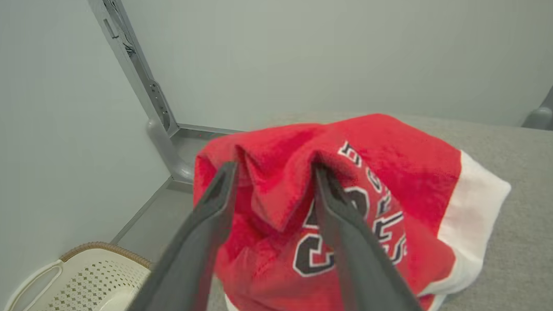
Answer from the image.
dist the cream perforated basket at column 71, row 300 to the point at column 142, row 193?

24.0 centimeters

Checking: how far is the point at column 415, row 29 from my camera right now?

46.5 centimeters

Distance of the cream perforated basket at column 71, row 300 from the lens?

44.3 centimeters

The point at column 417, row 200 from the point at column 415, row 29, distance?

43.1 centimeters

